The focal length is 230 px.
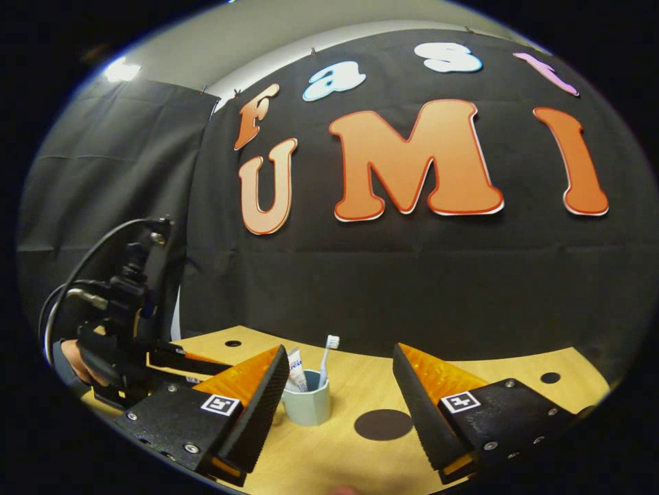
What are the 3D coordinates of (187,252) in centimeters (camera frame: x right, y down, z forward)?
(-56.0, 1.8, 73.7)

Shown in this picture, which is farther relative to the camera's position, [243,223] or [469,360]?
[243,223]

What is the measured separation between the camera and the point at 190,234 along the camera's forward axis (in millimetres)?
750

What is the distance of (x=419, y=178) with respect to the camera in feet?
1.263

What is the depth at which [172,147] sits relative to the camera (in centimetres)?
68.2

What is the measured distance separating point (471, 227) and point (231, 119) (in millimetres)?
1000

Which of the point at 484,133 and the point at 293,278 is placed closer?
the point at 484,133

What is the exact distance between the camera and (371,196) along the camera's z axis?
442mm

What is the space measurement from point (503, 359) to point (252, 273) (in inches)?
28.95

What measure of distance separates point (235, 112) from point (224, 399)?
108.1cm

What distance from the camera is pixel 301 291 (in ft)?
1.819

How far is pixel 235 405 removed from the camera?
0.062 metres

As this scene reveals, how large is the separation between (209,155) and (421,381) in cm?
103.6

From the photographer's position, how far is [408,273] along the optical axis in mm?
412

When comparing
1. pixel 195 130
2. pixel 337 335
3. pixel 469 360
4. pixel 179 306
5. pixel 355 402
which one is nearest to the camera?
pixel 355 402

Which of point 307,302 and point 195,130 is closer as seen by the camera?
point 307,302

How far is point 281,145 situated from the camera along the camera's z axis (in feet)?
1.904

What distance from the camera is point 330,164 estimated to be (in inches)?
19.40

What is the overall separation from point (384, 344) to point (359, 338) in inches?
2.43

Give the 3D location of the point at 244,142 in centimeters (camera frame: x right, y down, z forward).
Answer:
(-31.7, -44.2, 68.7)

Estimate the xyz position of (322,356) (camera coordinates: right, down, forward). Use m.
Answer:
(-0.020, 0.308, 0.487)

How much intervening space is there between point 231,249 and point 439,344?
678 mm

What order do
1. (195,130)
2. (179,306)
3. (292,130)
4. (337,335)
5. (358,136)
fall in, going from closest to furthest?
(358,136) < (337,335) < (292,130) < (179,306) < (195,130)
